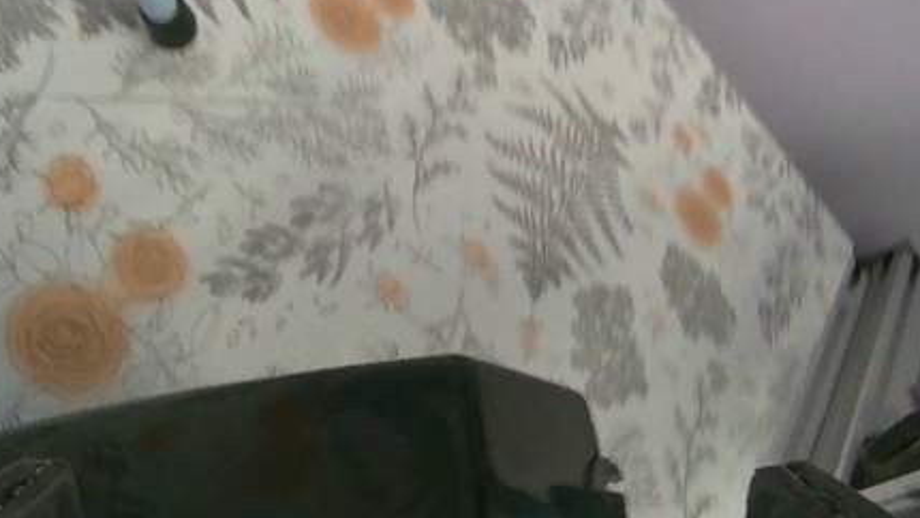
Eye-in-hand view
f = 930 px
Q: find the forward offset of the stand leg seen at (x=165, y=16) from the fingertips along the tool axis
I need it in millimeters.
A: 271 mm along the approach axis.
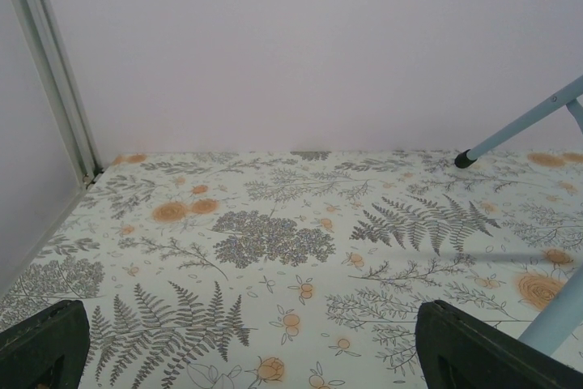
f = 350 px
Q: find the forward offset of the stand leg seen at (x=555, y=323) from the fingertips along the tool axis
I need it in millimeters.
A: 54 mm along the approach axis.
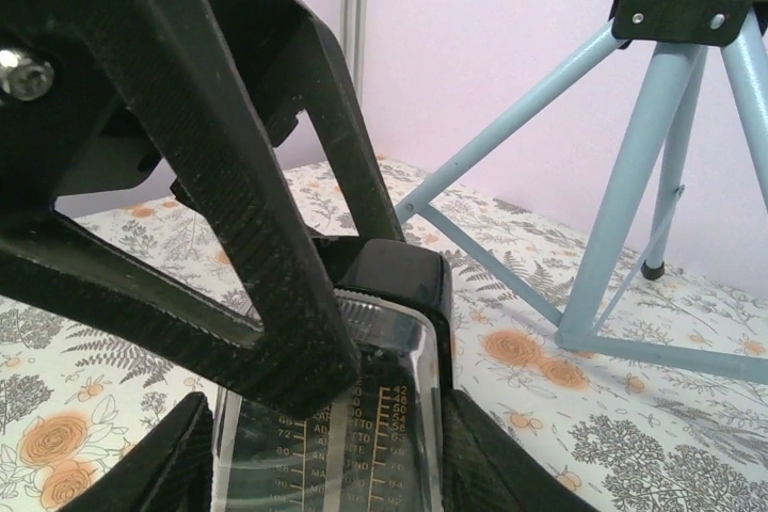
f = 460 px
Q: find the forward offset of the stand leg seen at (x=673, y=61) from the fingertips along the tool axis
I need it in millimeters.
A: 175 mm along the approach axis.
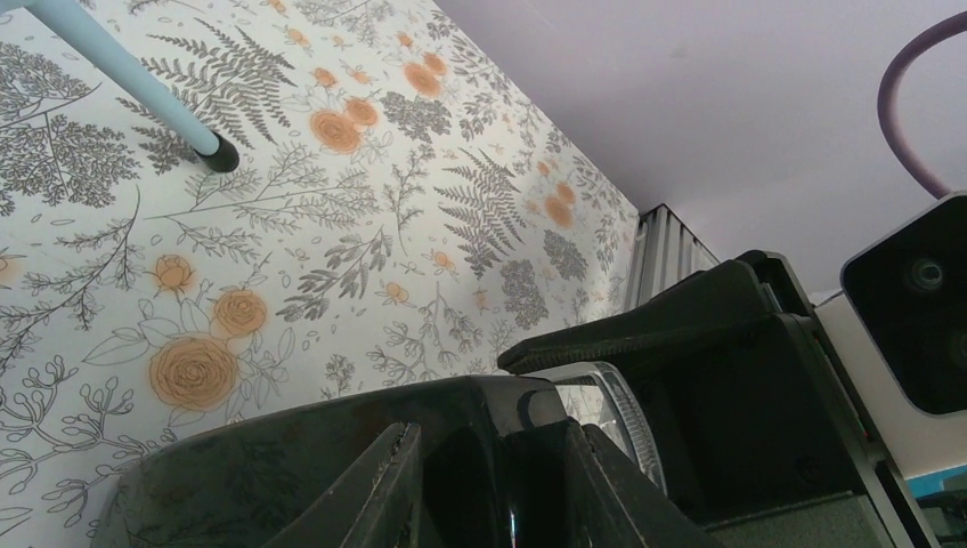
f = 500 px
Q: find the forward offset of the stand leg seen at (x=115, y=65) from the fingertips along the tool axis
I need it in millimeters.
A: 142 mm along the approach axis.
